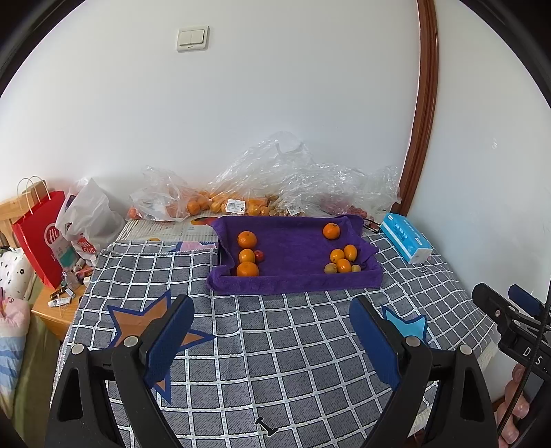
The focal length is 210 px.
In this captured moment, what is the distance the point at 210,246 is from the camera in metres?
0.454

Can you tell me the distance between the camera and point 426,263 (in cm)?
48.7

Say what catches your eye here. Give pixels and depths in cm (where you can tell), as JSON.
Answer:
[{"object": "purple towel-lined tray", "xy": [293, 283], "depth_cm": 36.4}, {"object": "orange star", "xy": [138, 322], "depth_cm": 27.5}, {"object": "red paper bag", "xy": [41, 238]}, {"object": "checked tablecloth", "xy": [276, 358], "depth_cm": 26.4}, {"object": "light switch", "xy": [193, 38]}, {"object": "small red fruit", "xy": [259, 255], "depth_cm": 42.2}]

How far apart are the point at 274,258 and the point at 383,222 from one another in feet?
1.153

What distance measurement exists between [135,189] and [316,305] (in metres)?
0.637

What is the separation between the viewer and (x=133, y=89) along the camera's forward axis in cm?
39.8

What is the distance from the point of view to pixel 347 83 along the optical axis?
19.48 inches

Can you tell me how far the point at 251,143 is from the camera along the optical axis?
1.881 feet

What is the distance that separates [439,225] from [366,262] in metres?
0.414

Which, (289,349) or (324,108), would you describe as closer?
(289,349)

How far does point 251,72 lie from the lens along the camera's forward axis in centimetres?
45.1

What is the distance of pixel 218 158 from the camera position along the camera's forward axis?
58.1 centimetres

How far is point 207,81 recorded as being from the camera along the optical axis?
0.444 metres

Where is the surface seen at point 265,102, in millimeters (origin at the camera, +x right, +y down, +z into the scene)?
(-19, -387, 510)

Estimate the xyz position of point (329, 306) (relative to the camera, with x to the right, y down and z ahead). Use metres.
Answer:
(0.102, 0.120, 0.356)

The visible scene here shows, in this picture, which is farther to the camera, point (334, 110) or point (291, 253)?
point (334, 110)

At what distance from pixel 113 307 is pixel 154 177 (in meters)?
0.282
